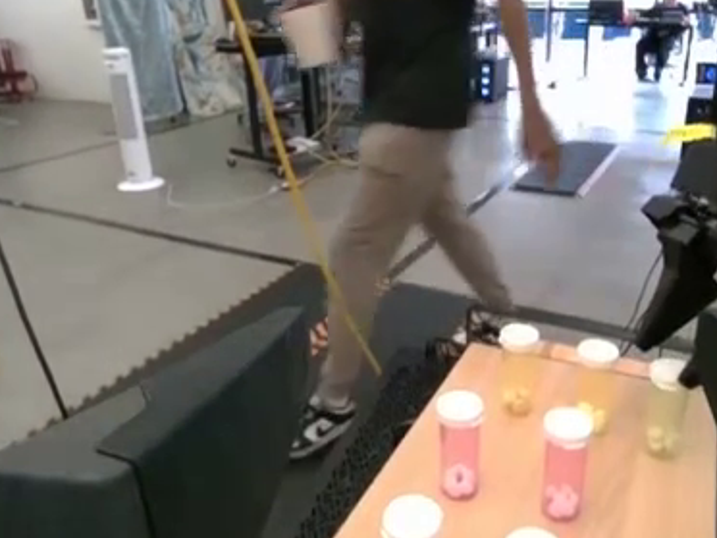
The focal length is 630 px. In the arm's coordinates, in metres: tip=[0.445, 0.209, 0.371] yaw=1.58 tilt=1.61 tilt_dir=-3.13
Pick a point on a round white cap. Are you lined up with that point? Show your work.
Round white cap: pixel (459, 403)
Spot straight below the gripper: below the image
Offset right in the image: about -0.003 m
Offset up in the image: about 0.211 m
Image right, in the arm's axes = (cos(yaw), sin(yaw)) = (cos(1.58), sin(1.58)) = (-0.009, 1.000)
Image up, in the arm's axes = (-sin(yaw), cos(yaw)) = (-1.000, -0.009)
Move = offset right * image right + offset up * image up = -0.003 * (-0.009, 1.000) + 0.211 * (-1.000, -0.009) = (-0.211, -0.005) m
Goal = tip + move = (0.445, 0.209) + (-0.211, -0.005) = (0.234, 0.204) m
Length of the move = sqrt((-0.211)^2 + (-0.005)^2) = 0.211 m
Lined up (within 0.02 m)? 0.211 >= 0.02, so no
